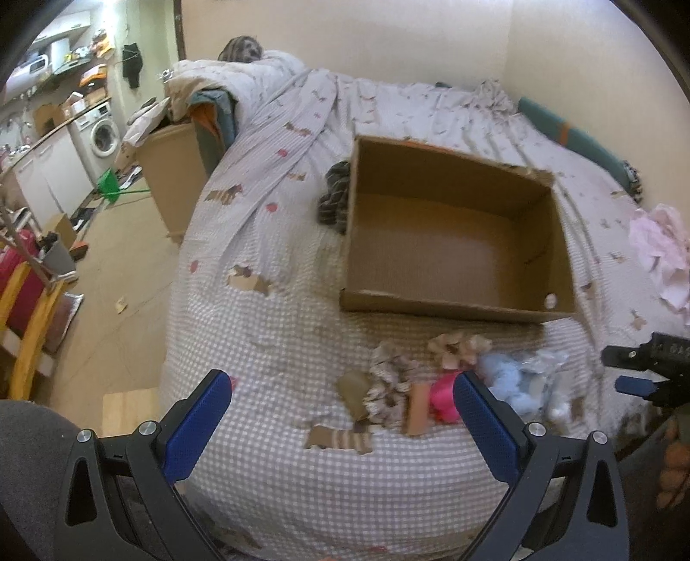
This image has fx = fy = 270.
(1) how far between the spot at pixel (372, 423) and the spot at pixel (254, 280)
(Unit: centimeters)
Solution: 21.2
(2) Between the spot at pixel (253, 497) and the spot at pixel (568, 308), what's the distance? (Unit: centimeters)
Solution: 39.6
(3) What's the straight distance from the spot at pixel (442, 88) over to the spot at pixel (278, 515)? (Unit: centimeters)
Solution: 181.8
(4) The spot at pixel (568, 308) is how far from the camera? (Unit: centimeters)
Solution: 23.9
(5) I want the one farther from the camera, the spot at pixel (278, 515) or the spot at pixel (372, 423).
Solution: spot at pixel (372, 423)
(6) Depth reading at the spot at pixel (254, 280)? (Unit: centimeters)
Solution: 31.4
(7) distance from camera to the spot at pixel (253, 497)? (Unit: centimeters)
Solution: 17.1
